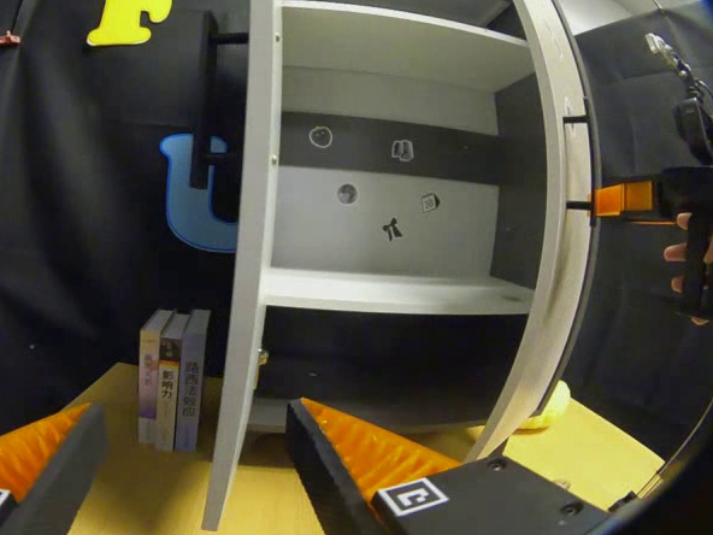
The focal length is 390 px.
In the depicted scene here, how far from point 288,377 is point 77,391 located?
0.553 m

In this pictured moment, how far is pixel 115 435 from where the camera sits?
1.642ft

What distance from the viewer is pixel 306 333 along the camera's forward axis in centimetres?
73.3

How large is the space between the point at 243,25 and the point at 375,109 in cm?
48.9

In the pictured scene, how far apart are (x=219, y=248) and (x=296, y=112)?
1.197 ft

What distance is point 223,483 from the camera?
8.97 inches

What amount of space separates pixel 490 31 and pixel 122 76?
84.0cm

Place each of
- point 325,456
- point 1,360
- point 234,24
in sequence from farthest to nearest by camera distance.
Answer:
point 234,24, point 1,360, point 325,456

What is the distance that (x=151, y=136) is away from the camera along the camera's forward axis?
29.11 inches

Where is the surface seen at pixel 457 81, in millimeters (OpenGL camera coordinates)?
(253, 418, -723)

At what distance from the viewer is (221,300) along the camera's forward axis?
2.736 ft

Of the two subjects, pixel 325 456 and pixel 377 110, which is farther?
pixel 377 110

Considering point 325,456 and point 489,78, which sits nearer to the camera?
point 325,456

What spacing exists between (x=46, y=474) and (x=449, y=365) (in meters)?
0.785

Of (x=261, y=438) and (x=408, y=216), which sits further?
(x=408, y=216)

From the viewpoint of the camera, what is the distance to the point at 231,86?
0.774 m

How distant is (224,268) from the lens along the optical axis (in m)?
0.826

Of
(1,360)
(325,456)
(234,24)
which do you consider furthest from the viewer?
(234,24)

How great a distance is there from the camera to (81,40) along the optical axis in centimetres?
64.2

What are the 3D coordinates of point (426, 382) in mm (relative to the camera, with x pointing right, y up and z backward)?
(147, -236, -689)

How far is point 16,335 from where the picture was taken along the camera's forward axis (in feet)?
2.027

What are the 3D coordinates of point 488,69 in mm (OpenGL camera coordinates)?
(300, 401, -636)

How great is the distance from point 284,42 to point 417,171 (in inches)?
14.93
